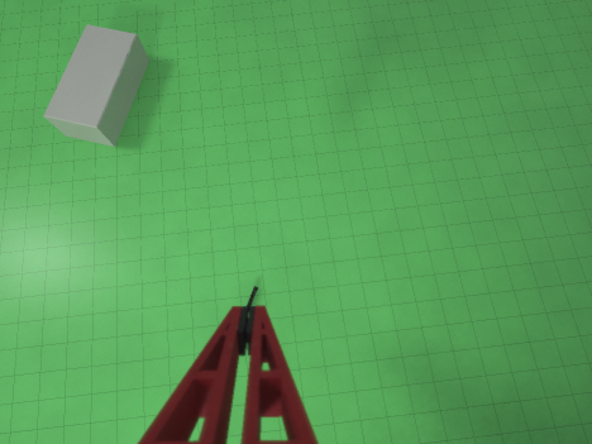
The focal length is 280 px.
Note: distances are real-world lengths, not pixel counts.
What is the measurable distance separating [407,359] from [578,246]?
0.158 meters

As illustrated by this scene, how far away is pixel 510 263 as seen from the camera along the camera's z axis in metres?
0.226

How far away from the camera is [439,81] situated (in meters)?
0.274

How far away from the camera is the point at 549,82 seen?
0.283 m

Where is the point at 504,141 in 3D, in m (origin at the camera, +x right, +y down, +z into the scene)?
(0.166, -0.062, 0.260)

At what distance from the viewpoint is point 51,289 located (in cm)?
18.3

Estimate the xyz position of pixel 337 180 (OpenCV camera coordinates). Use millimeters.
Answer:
(29, -31, 234)

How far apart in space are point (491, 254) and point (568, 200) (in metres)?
0.079

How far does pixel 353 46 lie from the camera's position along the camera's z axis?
0.279 m

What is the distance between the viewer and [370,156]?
0.800 ft

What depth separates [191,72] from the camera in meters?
0.254

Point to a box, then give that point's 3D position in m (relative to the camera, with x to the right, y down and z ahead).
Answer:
[99,85], at (-0.154, -0.103, 0.212)

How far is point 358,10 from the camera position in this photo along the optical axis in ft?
0.959

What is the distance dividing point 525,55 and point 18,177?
446mm

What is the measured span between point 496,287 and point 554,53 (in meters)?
0.223
